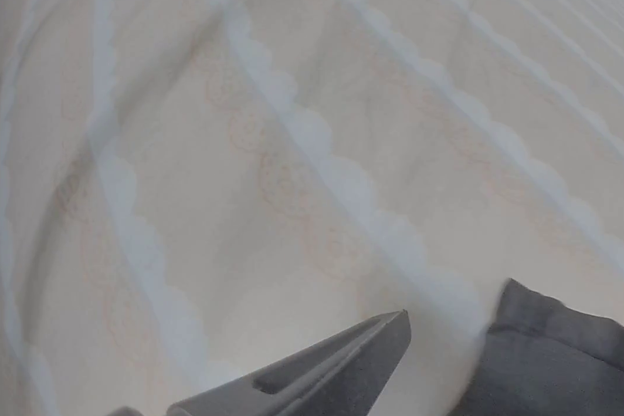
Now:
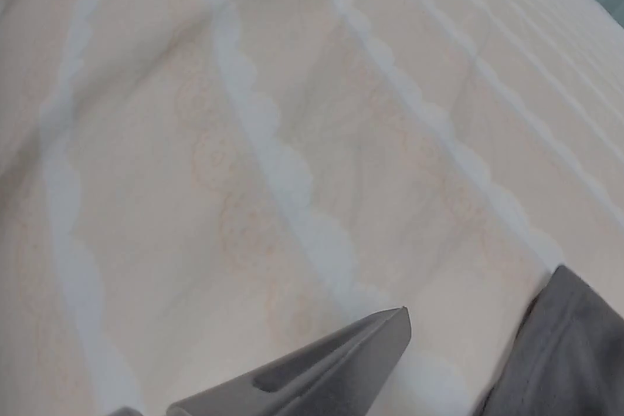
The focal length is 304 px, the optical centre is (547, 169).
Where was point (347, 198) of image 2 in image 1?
[363, 145]
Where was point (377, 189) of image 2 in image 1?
[388, 135]
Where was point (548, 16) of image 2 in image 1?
out of view
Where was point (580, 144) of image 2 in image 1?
[579, 81]
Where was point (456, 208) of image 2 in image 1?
[459, 145]
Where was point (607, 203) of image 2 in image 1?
[608, 134]
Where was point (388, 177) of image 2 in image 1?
[396, 124]
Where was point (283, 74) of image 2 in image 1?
[294, 52]
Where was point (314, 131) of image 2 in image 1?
[328, 94]
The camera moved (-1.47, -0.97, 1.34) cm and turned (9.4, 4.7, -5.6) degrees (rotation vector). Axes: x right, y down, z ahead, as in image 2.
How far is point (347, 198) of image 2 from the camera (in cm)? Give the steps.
In image 1: (363, 145)
Lens distortion: too large to triangulate
Depth ≈ 9.6 cm
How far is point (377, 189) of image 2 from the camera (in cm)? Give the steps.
In image 1: (388, 135)
Lens distortion: too large to triangulate
Depth ≈ 10.6 cm
